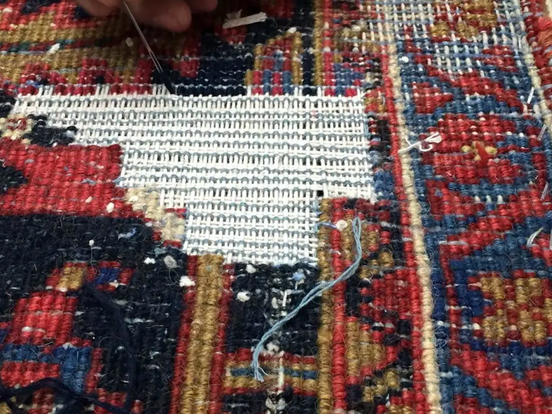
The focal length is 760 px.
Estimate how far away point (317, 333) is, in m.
0.239
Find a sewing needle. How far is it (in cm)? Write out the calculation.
Position in the image: (150, 50)
Edge pixels: (123, 0), (173, 94)
Apparent size = sqrt((173 - 123)^2 + (94 - 0)^2) = 106 px
Actual size: about 4.1 cm
Depth = focal length * actual size / apparent size = 760 * 4.1 / 106 = 29.4 cm
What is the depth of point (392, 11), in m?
0.301
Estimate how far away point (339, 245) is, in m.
0.251
